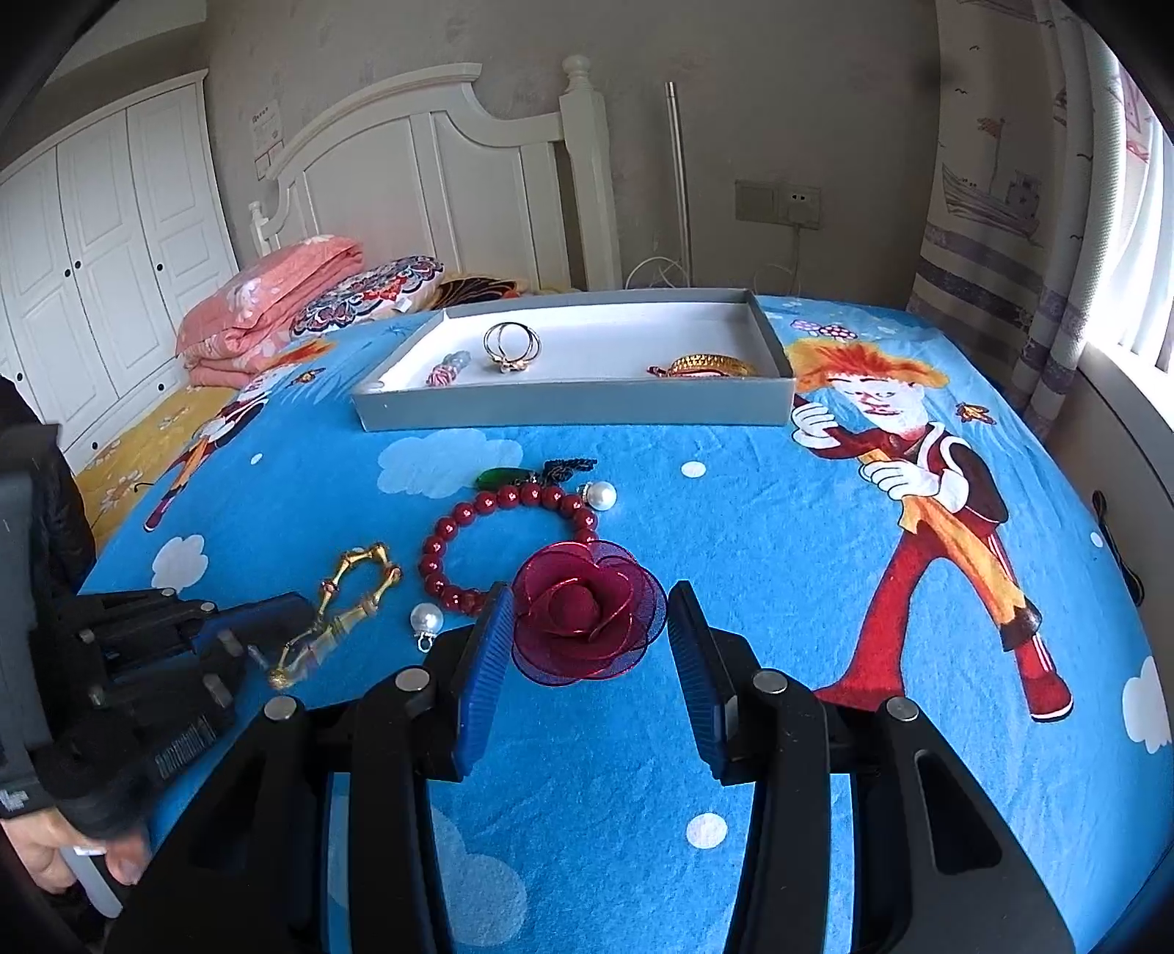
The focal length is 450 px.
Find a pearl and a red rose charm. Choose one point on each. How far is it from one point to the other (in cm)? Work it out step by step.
Pearl: at (601, 494), depth ≈ 20.9 cm
Red rose charm: at (588, 610), depth ≈ 11.0 cm
Offset in the image plane ≈ 2.7 cm
Depth offset = 20.9 - 11.0 = 9.9 cm
Total distance = sqrt(offset in the image plane^2 + depth offset^2) = sqrt(2.7^2 + 9.9^2) = 10.3 cm
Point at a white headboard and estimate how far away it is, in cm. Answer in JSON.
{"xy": [405, 166], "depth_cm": 90.7}
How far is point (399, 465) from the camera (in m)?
0.262
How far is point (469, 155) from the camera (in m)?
0.838
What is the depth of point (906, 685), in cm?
12.5
